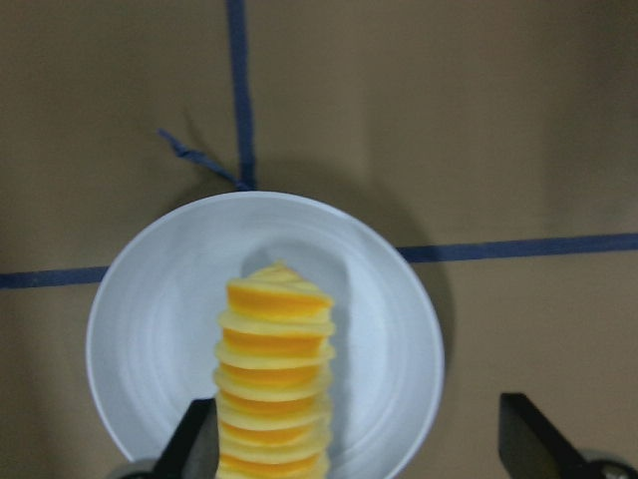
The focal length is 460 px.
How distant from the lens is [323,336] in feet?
0.813

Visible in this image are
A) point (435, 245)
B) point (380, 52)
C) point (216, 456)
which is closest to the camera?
point (216, 456)

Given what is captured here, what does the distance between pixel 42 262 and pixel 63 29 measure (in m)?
0.136

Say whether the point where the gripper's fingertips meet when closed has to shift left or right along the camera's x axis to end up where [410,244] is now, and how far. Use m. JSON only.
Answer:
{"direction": "right", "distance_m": 0.039}

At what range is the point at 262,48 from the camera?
24.7cm

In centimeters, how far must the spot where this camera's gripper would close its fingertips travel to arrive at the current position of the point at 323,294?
9.5

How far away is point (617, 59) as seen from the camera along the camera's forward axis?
0.778ft

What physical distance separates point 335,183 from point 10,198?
0.634 feet

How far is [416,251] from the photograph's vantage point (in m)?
0.266

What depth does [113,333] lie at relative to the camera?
26.9 cm

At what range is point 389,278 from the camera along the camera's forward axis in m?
0.257

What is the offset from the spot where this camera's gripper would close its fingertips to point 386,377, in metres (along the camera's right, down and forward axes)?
(0.027, 0.026, 0.119)

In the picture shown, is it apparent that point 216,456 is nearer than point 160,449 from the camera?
Yes

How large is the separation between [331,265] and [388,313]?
0.043 meters

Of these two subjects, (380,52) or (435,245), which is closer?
(380,52)

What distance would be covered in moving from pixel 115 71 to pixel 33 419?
9.15 inches

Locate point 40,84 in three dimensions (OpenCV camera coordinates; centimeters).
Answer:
(-15.7, -8.7, 25.9)

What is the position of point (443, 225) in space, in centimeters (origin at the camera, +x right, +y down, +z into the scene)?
(6.9, -0.8, 26.1)

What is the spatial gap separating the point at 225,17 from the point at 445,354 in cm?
22.7

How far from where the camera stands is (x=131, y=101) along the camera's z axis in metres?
0.257

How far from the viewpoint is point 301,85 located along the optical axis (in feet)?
0.820

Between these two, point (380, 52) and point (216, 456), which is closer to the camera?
point (216, 456)

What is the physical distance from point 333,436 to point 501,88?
22.6 centimetres

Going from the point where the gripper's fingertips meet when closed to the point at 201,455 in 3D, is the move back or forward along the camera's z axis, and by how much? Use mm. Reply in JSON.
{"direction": "back", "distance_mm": 33}

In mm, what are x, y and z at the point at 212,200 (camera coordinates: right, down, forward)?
(-56, -20, 238)

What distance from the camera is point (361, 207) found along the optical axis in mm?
263

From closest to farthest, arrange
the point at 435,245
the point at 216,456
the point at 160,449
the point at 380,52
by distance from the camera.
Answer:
the point at 216,456 < the point at 380,52 < the point at 435,245 < the point at 160,449
